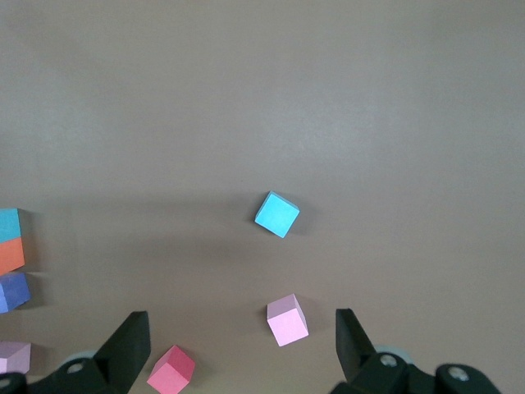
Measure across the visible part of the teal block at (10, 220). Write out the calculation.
Physical size ≈ 6.0 cm
Edges: (10, 208), (10, 240)
Size in the image = 240 - 208 = 32 px
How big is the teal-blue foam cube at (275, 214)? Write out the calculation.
Physical size ≈ 6.5 cm
Edges: (261, 205), (292, 224)
Size in the image = sqrt((292 - 261)^2 + (224 - 205)^2) = 36 px
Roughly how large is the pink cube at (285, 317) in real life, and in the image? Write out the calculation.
Physical size ≈ 8.0 cm
Edges: (278, 300), (295, 340)
Size in the image = sqrt((295 - 278)^2 + (340 - 300)^2) = 43 px
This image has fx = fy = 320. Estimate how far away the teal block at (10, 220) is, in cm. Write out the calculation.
Depth = focal length * physical size / size in the image = 320 * 6.0 / 32 = 60.0 cm
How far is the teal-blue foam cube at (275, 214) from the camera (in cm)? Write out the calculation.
Depth = focal length * physical size / size in the image = 320 * 6.5 / 36 = 57.8 cm
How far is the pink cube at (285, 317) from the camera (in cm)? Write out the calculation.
Depth = focal length * physical size / size in the image = 320 * 8.0 / 43 = 59.5 cm
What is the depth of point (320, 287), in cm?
64.3
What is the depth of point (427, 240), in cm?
62.9
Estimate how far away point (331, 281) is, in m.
0.64
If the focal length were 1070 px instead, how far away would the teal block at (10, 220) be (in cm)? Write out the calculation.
Depth = focal length * physical size / size in the image = 1070 * 6.0 / 32 = 200.6 cm
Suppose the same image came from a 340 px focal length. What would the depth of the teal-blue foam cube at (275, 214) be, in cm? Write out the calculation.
Depth = focal length * physical size / size in the image = 340 * 6.5 / 36 = 61.4 cm
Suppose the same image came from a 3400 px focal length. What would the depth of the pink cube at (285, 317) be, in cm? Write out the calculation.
Depth = focal length * physical size / size in the image = 3400 * 8.0 / 43 = 632.6 cm
